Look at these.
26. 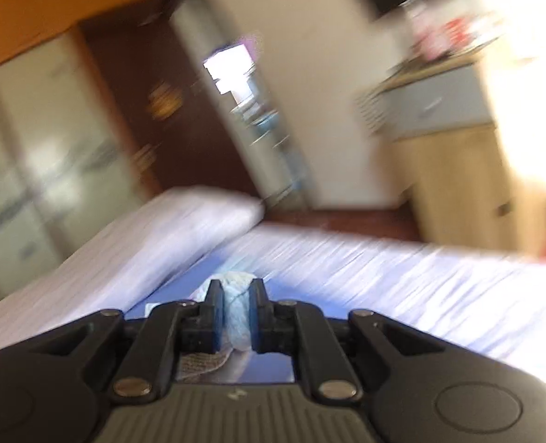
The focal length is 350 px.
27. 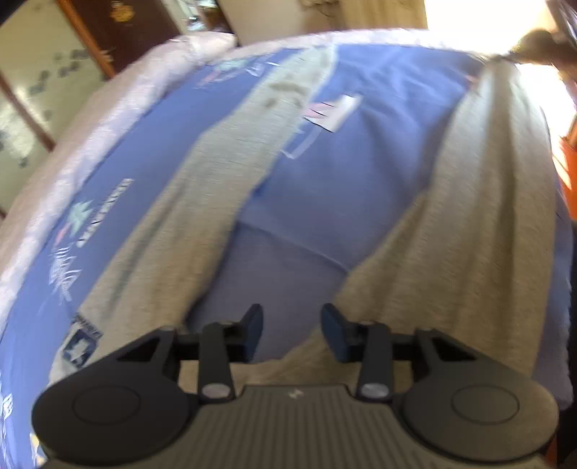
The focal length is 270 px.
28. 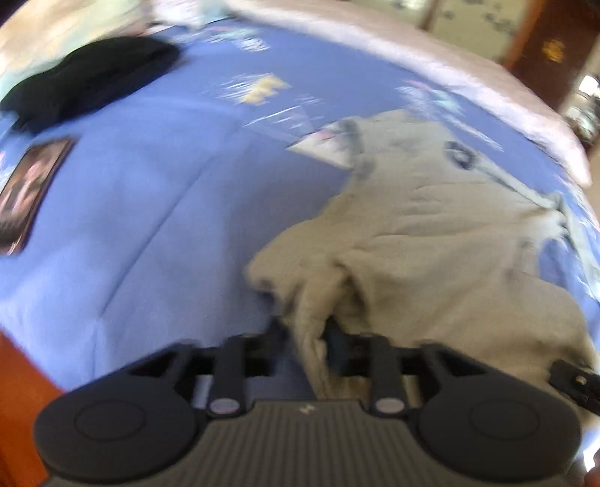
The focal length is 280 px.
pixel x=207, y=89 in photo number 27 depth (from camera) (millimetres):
536
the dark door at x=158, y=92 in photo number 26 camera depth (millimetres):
1947
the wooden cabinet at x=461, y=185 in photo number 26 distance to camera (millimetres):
1014
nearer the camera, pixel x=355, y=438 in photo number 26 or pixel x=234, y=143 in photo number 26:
pixel x=355, y=438 in photo number 26
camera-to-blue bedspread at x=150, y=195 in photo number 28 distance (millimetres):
207
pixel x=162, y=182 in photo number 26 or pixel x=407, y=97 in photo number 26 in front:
pixel x=407, y=97 in photo number 26
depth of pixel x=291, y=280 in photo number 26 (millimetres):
652
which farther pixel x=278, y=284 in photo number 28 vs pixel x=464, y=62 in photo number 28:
pixel x=464, y=62 in photo number 28
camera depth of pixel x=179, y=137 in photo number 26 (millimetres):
2045
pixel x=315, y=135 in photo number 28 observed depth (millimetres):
315
